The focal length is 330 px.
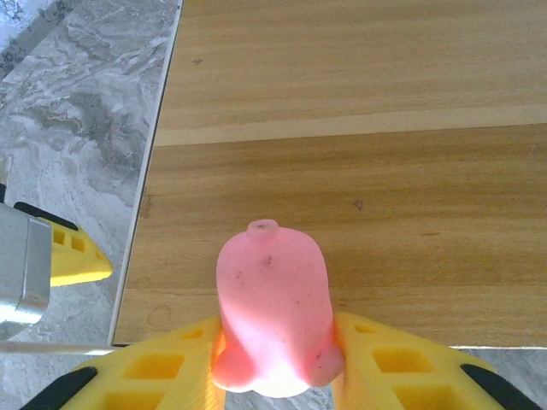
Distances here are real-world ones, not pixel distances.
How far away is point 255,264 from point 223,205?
1.88 inches

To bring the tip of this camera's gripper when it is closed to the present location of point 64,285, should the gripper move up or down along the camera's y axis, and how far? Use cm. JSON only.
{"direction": "down", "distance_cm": 3.6}

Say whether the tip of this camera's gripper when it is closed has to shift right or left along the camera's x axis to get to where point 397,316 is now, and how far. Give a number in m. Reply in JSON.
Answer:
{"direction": "right", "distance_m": 0.037}

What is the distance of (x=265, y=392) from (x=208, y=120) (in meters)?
0.108

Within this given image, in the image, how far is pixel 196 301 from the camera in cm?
11.3

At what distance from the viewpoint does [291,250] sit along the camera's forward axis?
0.289 feet

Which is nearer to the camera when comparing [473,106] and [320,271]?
[320,271]

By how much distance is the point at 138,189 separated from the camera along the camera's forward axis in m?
0.135

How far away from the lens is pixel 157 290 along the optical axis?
0.380 ft

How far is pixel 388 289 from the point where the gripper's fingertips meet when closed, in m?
0.039

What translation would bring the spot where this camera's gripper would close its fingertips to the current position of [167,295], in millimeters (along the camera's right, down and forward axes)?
(-38, -4, 21)

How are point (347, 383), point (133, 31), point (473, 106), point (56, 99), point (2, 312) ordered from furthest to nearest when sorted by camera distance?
point (133, 31), point (56, 99), point (473, 106), point (2, 312), point (347, 383)

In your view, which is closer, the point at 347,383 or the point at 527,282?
the point at 347,383

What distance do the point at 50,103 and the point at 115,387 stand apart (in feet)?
1.449

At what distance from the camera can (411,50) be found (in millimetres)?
148

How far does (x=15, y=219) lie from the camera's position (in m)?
0.116

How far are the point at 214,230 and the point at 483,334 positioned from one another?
92 millimetres

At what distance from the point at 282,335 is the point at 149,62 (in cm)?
41.5

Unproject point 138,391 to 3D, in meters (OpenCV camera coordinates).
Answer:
(-0.024, 0.033, 0.058)

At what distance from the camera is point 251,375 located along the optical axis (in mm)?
80

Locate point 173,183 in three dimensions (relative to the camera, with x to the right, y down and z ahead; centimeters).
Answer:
(-4.1, -0.9, 13.4)

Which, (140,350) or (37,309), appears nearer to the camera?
(140,350)

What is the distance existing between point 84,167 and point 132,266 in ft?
0.913

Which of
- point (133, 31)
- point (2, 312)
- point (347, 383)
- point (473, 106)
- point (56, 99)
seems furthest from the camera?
point (133, 31)

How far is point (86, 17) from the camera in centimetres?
46.1

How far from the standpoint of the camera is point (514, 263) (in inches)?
4.13

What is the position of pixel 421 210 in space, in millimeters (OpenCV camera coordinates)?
(51, 2, 116)
